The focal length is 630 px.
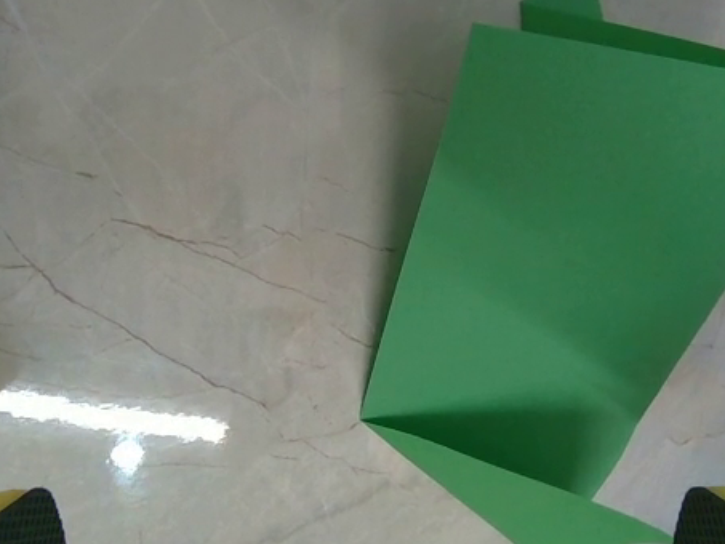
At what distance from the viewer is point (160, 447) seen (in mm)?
129

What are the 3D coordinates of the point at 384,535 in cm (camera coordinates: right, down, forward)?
(0.7, 7.8, 18.5)

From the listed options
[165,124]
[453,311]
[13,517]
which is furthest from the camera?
[453,311]

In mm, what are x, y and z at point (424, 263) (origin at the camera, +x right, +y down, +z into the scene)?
(14, -2, 143)

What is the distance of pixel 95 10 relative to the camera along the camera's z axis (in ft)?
0.31

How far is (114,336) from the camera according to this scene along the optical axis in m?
0.12

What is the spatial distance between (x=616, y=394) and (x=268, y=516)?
0.367ft

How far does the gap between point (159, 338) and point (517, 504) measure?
14.2 cm

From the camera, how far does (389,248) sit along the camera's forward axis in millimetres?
144

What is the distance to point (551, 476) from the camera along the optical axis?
20.9 cm

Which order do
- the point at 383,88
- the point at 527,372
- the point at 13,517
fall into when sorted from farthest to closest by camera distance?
the point at 527,372 → the point at 383,88 → the point at 13,517

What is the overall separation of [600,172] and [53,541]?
12.5 cm

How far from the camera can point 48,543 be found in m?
0.09

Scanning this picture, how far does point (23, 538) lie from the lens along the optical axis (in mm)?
83

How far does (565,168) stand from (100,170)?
0.09 m

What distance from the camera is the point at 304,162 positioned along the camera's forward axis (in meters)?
0.12

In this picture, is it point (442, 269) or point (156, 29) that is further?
point (442, 269)

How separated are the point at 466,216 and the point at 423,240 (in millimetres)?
11

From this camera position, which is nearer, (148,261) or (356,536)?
(148,261)

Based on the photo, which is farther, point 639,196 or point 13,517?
point 639,196

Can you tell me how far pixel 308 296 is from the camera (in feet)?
0.45

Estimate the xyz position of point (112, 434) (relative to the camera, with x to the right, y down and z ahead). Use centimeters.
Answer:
(-4.9, 3.2, 12.2)

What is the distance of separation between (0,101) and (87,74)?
0.01 m
